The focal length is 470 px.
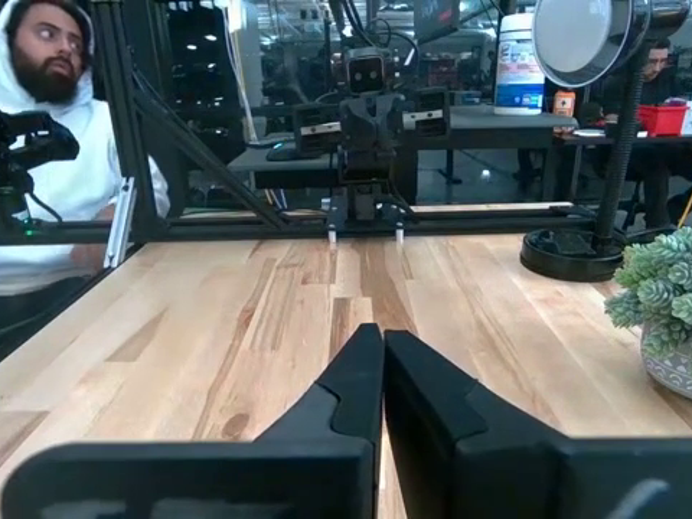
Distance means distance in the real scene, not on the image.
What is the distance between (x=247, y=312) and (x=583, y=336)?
34.9cm

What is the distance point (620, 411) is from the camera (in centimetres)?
35.5

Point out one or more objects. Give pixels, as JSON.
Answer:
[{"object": "white hoodie", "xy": [56, 188]}]

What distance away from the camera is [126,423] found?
1.163 feet

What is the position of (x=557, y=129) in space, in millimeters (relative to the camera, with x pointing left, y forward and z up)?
(-464, 1035, 287)

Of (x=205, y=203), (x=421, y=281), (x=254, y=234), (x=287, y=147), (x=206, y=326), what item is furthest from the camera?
(x=287, y=147)

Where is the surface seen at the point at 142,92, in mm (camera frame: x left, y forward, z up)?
(302, 690, 246)

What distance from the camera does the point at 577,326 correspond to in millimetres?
476

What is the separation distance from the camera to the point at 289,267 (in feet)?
2.13

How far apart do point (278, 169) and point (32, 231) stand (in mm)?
501

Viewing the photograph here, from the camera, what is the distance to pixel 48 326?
503 mm

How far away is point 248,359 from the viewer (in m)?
0.44

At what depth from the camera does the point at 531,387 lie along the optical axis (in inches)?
15.22

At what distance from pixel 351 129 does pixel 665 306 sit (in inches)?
14.39

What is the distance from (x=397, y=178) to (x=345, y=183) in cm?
37.5

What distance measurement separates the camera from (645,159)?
2.84 meters

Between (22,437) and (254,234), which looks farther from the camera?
(254,234)

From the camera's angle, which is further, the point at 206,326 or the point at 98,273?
the point at 98,273
